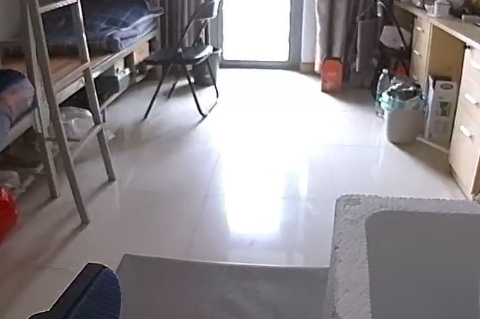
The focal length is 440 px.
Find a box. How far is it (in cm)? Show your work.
Pixel: (444, 91)
Opposite edges: (435, 143), (444, 78)
Span in pixels = sqrt((444 - 435)**2 + (143 - 78)**2) = 66 px
Physical span ~ 38.3 cm
Distance from the camera = focal length * physical span / span in pixels = 440 * 38.3 / 66 = 255.3 cm
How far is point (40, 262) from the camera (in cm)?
138.7
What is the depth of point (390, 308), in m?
0.284
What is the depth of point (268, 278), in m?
0.432
